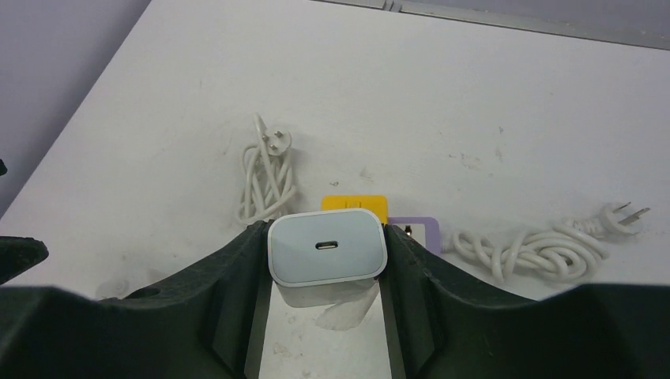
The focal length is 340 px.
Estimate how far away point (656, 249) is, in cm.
33.0
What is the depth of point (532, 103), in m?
0.410
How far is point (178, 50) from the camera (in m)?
0.554
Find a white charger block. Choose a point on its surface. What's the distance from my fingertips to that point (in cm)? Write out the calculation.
Where the fingertips would meet: pixel (325, 231), depth: about 14.9 cm
White charger block: pixel (326, 244), depth: about 12.4 cm
Forward = object depth - fingertip depth = 12.4 - 14.9 = -2.5 cm
Right of the fingertips: about 0.1 cm
Down from the fingertips: about 0.2 cm
Straight-line distance = sqrt(forward^2 + right^2 + down^2) = sqrt((-2.5)^2 + 0.1^2 + 0.2^2) = 2.5 cm
